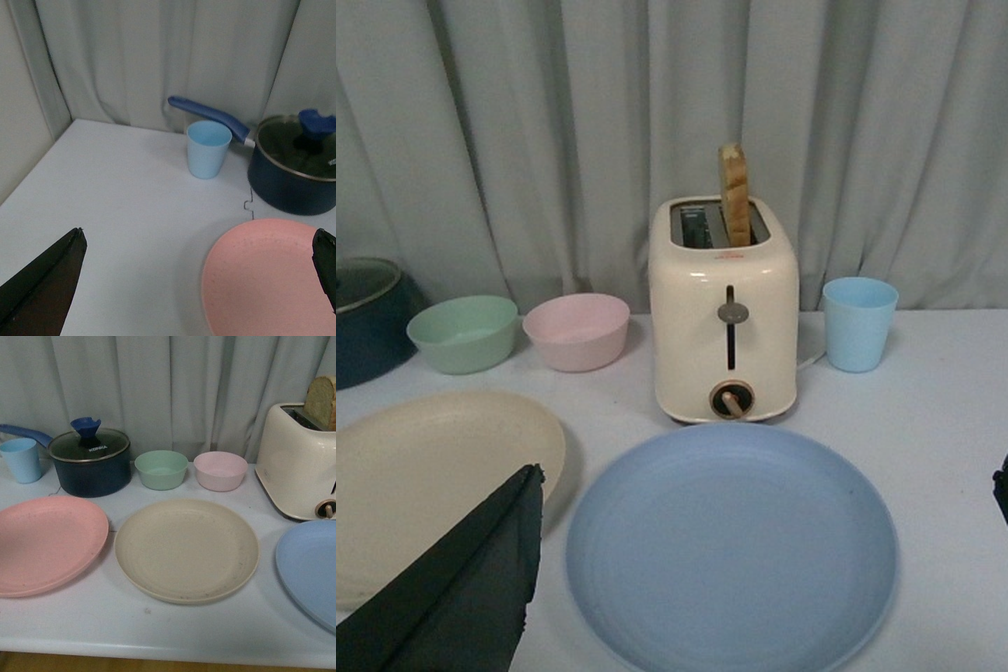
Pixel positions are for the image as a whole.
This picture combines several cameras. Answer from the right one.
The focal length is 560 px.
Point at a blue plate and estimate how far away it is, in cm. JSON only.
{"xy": [730, 548], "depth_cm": 39.9}
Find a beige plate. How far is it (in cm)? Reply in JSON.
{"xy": [395, 483], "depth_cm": 46.4}
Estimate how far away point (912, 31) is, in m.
0.522
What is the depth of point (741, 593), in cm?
36.8
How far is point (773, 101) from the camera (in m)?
0.557
